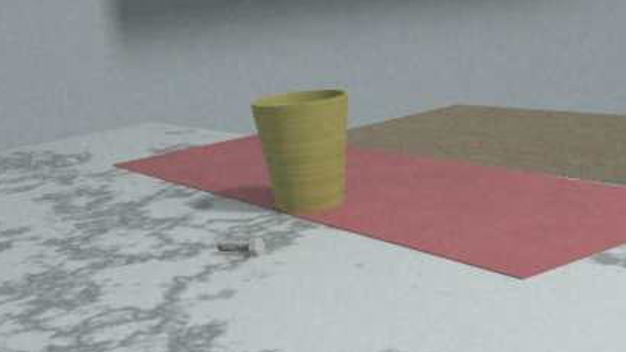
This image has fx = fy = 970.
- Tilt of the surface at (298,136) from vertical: 8 deg
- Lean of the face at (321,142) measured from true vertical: 8 deg
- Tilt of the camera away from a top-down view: 78 deg
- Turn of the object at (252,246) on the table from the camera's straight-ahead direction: 63 deg
